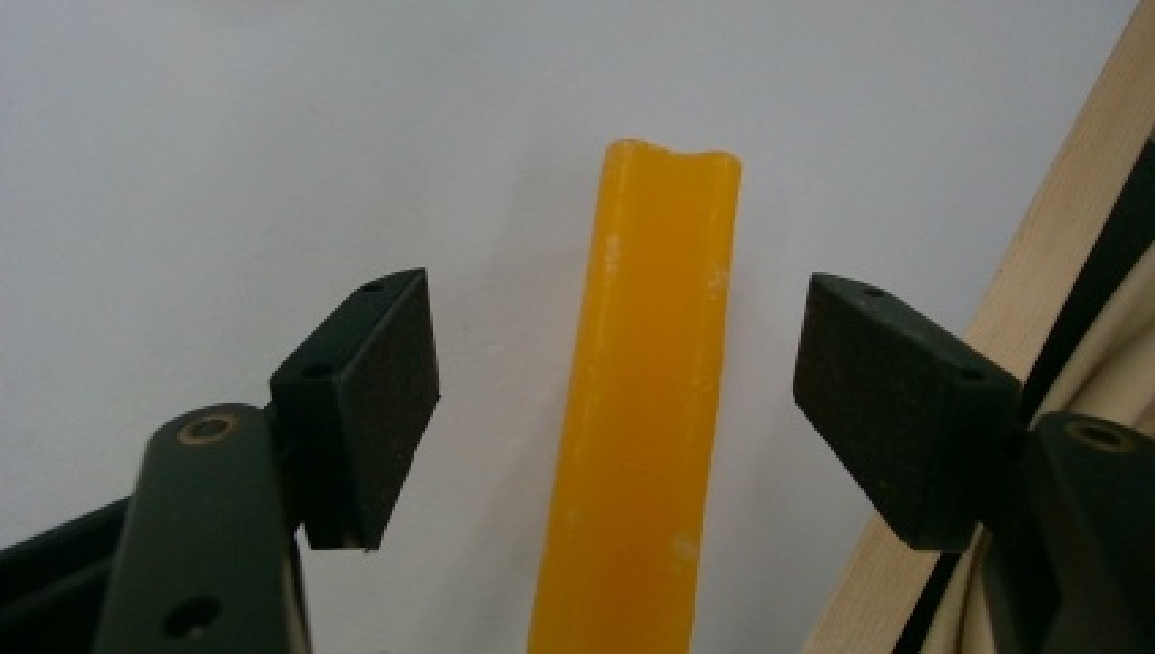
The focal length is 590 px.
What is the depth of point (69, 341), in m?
0.179
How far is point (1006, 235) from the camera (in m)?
0.192
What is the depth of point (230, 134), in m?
0.194
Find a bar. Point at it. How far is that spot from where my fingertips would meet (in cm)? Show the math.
Where the fingertips would meet: at (603, 301), depth ≈ 10.8 cm
Bar: at (655, 410), depth ≈ 11.5 cm
Ahead = object depth - fingertip depth = 11.5 - 10.8 = 0.7 cm
Right of the fingertips ≈ 1.0 cm
Down from the fingertips ≈ 2.1 cm
Distance = √(ahead² + right² + down²) = √(0.7² + 1.0² + 2.1²) = 2.4 cm
